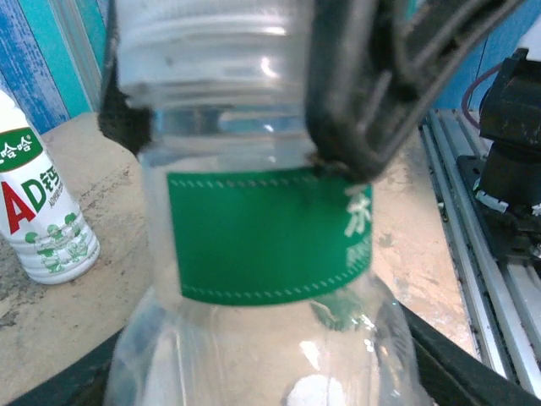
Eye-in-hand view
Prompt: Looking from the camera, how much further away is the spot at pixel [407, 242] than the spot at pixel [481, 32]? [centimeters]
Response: About 28.0cm

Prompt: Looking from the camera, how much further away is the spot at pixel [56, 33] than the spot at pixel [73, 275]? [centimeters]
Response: About 36.7cm

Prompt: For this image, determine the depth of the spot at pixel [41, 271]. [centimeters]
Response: About 29.8cm

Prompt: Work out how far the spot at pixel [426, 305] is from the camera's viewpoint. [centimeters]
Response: About 26.9cm

